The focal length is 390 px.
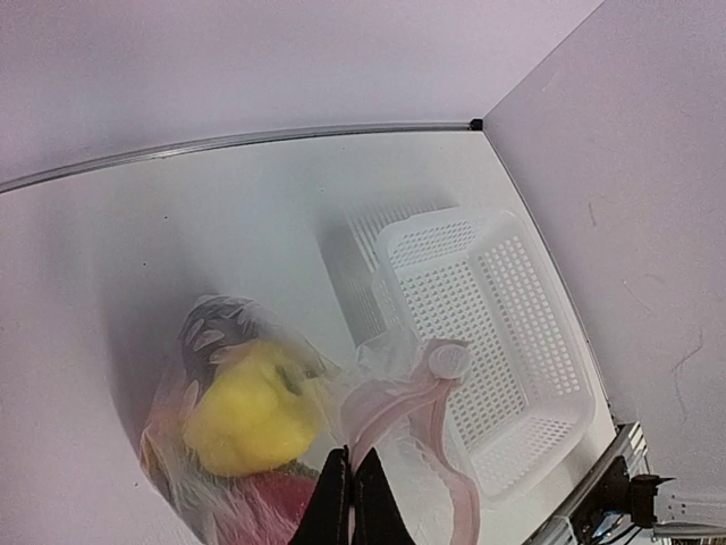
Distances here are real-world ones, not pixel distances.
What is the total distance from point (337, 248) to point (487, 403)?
1.003 ft

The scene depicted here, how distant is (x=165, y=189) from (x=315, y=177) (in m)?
0.210

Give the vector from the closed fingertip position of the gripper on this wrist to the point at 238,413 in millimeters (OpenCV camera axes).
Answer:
(-62, 28, 102)

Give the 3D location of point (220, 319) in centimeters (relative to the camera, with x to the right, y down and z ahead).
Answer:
(-14.2, 5.8, 40.0)

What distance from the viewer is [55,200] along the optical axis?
37.1cm

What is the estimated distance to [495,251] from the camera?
56.2 centimetres

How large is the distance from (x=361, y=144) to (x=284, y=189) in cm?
16.7

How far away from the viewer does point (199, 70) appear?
0.389 meters

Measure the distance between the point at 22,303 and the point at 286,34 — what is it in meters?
0.432

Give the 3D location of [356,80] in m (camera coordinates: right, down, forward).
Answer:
(0.007, -0.273, 0.523)

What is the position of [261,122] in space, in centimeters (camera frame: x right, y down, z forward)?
(-13.2, -21.0, 52.8)

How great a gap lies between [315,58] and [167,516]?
0.561m

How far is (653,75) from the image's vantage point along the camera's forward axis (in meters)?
0.455

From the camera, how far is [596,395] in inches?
24.65

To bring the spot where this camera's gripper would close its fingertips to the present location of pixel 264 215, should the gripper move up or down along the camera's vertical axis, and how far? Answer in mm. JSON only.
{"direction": "up", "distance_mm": 117}

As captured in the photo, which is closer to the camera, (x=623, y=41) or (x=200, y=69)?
(x=200, y=69)

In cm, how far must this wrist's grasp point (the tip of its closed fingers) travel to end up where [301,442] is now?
12.0

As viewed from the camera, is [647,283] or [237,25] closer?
[237,25]

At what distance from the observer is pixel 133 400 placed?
33.9cm

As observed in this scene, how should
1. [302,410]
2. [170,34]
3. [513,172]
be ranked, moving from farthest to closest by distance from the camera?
[513,172] → [170,34] → [302,410]

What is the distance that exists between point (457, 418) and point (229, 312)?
1.061ft

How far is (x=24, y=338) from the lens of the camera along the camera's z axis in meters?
0.307

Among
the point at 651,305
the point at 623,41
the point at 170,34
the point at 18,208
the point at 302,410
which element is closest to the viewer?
the point at 302,410

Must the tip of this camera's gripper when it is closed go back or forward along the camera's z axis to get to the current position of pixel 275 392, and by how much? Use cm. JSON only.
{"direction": "forward", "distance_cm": 11.3}

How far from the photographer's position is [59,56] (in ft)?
0.881

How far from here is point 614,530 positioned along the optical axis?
49.0 cm
